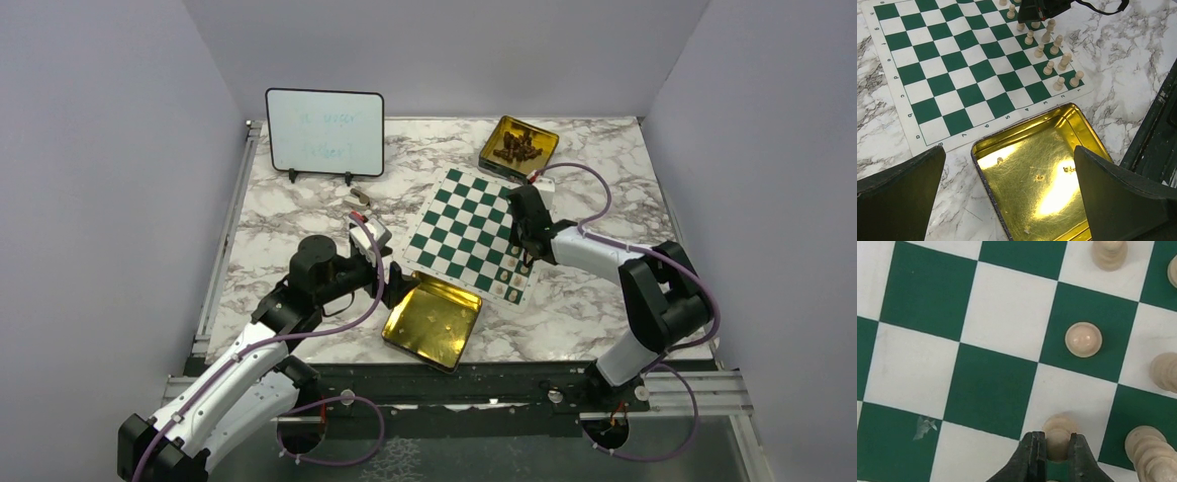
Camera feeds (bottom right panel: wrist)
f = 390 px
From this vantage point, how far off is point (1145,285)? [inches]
6.6 in.
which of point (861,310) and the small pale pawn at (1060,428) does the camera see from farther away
Point (861,310).
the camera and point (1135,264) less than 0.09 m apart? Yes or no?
No.
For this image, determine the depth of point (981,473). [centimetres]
18.2 cm.
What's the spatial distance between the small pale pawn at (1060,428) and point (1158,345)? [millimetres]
58 mm.
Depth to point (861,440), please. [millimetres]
192 mm.
